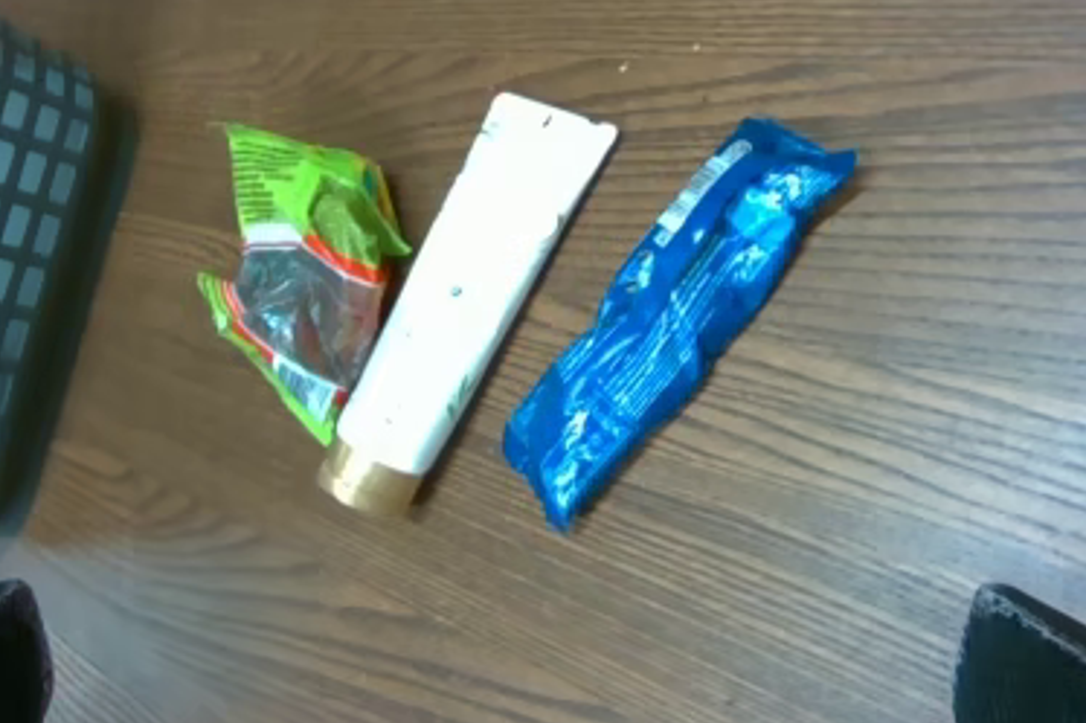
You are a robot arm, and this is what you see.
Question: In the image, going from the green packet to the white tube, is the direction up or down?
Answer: up

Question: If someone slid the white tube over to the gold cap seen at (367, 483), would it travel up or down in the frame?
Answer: down

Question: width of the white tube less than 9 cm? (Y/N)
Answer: Y

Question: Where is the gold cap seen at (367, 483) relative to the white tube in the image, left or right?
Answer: left

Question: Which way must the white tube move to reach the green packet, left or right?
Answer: left

